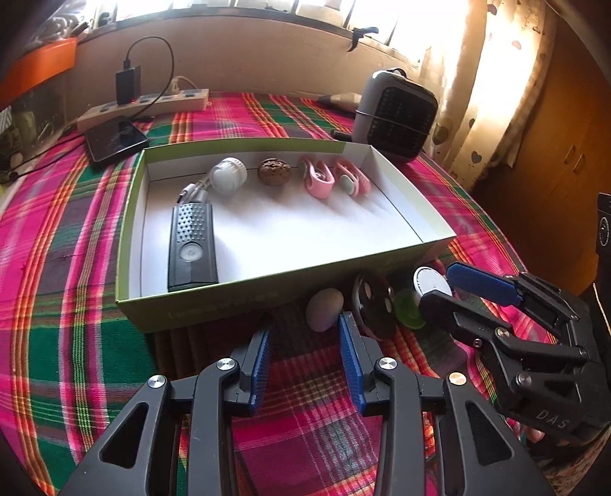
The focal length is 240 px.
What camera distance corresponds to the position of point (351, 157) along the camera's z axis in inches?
9.82

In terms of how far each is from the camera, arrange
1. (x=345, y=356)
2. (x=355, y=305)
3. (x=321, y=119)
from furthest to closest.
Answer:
(x=321, y=119) → (x=355, y=305) → (x=345, y=356)

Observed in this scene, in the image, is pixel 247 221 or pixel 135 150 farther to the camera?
pixel 135 150

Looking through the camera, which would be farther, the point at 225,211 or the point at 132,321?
the point at 225,211

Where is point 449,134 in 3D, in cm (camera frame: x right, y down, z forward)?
(32.8, -28.6, 40.7)

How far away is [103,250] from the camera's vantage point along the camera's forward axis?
0.123 meters

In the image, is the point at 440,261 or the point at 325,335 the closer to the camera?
the point at 325,335

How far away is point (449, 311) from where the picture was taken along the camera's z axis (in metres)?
0.102

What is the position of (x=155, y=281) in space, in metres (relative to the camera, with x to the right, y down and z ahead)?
(-0.091, 0.013, 0.122)

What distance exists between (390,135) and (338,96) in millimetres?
242

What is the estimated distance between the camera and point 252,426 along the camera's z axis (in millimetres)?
91

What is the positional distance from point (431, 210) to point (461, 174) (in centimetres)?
81.1

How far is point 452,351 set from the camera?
5.64 inches

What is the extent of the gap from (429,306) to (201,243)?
0.127m

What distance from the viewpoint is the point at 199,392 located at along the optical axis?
62 mm

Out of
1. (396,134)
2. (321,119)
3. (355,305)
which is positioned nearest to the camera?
(355,305)

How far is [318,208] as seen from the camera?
20.2cm

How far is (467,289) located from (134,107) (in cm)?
48.7

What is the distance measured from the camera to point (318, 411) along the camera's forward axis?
0.104m

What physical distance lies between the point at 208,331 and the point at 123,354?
53 millimetres

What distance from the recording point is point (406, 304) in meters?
0.146

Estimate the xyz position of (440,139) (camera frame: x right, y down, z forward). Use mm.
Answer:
(307, -273, 422)

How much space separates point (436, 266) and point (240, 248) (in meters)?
0.171
